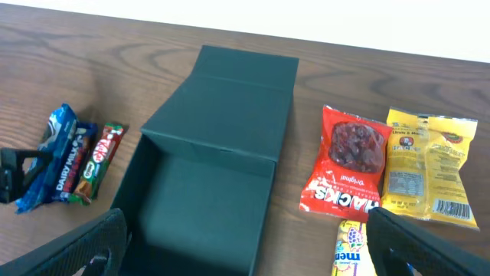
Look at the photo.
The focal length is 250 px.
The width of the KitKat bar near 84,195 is 2.9 cm.
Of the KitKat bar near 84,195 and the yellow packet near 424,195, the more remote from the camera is the KitKat bar.
